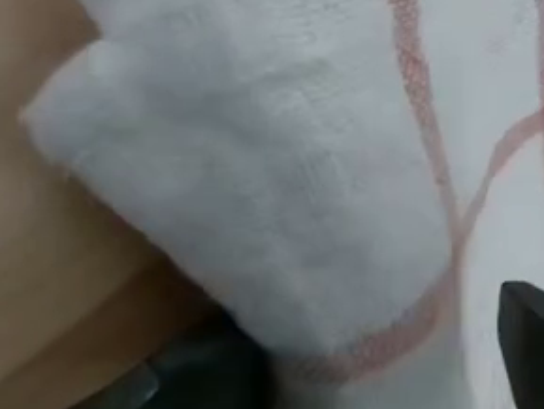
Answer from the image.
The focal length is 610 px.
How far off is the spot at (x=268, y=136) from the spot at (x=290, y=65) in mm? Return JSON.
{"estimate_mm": 10}
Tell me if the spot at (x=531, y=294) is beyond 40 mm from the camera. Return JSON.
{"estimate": true}
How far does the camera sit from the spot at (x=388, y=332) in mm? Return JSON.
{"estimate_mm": 91}
